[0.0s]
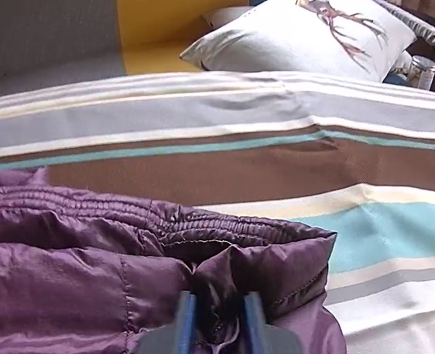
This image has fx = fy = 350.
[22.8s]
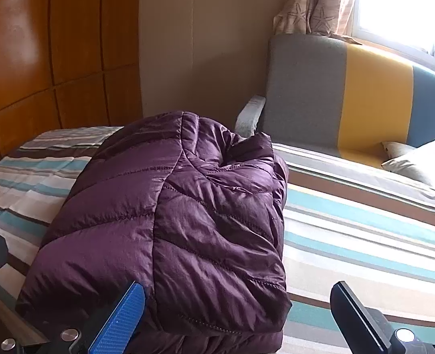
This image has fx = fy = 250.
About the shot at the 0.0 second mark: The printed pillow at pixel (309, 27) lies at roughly 60 centimeters from the camera.
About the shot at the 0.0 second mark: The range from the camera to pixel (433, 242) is 19 centimeters.
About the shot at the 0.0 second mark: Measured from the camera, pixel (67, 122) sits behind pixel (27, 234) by 13 centimeters.
